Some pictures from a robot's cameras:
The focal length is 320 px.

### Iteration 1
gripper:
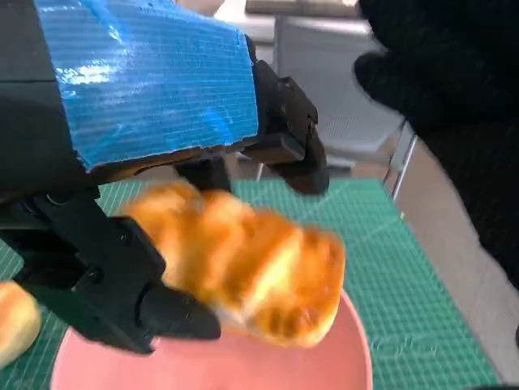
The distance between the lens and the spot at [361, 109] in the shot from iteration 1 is 927 millimeters.

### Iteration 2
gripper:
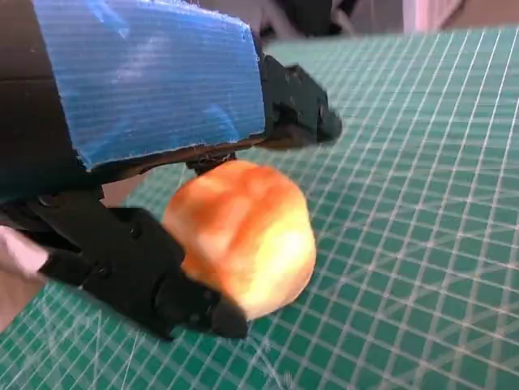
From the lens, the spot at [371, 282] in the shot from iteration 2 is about 138 millimeters away.

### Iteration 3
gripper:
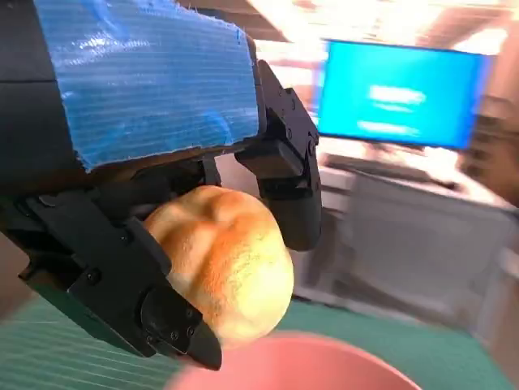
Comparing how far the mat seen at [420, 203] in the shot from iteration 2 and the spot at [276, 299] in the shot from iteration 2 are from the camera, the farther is the mat seen at [420, 203] in the shot from iteration 2.
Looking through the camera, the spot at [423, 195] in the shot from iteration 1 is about 1537 millimeters away.
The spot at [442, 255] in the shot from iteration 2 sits 136 millimeters from the camera.
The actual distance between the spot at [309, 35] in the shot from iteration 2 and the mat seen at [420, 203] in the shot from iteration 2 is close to 972 millimeters.
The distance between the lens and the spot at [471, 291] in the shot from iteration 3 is 870 millimeters.
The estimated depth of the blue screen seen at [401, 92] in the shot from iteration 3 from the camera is 1090 millimeters.
